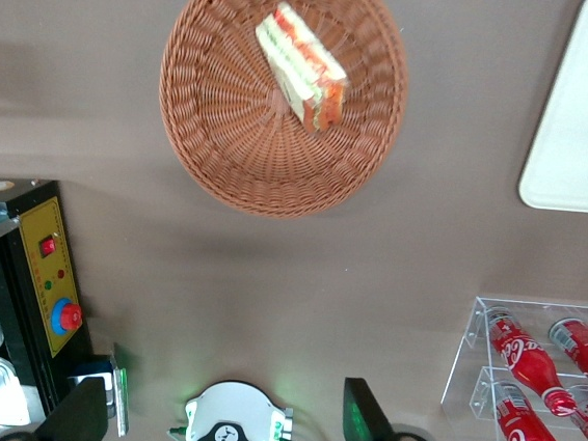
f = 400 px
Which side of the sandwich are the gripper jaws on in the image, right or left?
left
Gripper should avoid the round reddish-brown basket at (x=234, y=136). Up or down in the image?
down
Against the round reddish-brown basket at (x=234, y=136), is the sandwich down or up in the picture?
up
